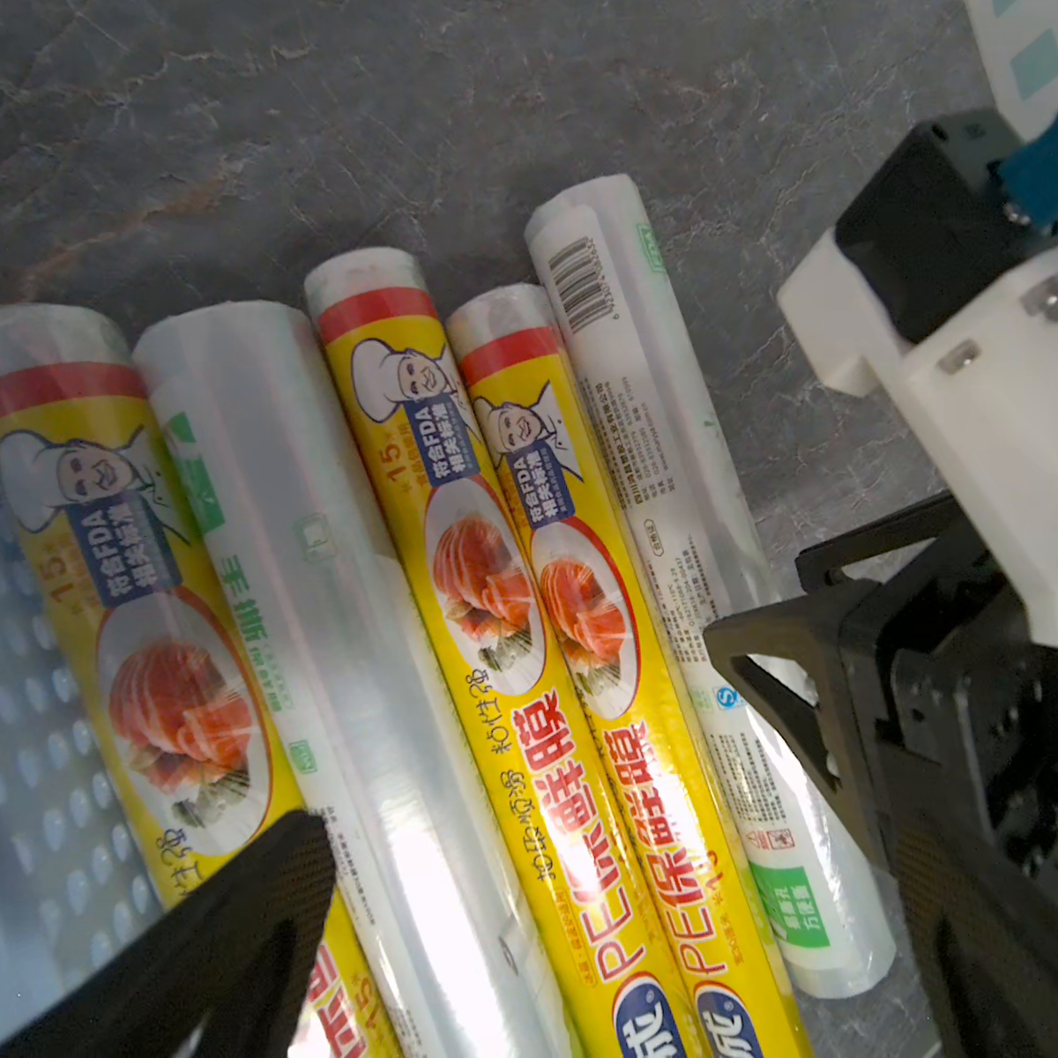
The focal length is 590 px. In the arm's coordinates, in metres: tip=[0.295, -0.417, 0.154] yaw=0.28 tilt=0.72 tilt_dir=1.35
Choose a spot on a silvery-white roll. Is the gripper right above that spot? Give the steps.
Silvery-white roll: pixel (230, 361)
Spot straight below the gripper: (477, 727)
Offset right in the image ≈ -0.075 m
Offset up in the image ≈ 0.100 m
Image right, in the arm's axes = (cos(yaw), sin(yaw)) = (cos(0.28), sin(0.28)) = (0.961, 0.276)
Image up, in the arm's axes = (-sin(yaw), cos(yaw)) = (-0.276, 0.961)
Move = offset right × image right + offset up × image up = -0.075 × (0.961, 0.276) + 0.100 × (-0.276, 0.961) = (-0.100, 0.075) m
Goal = tip + move = (0.295, -0.417) + (-0.100, 0.075) = (0.195, -0.342) m
Distance to move = √((-0.100)² + 0.075²) = 0.125 m
Lined up (within 0.02 m)? 0.125 ≥ 0.02, so no
